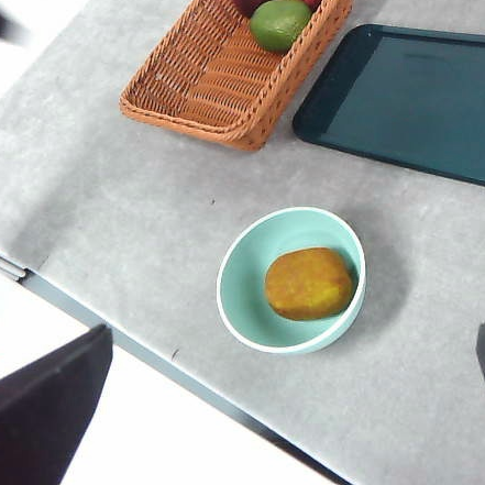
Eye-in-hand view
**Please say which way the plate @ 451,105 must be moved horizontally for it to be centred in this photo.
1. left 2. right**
1.

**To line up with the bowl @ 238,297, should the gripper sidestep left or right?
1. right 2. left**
2.

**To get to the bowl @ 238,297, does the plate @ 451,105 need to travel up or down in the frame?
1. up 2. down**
2.

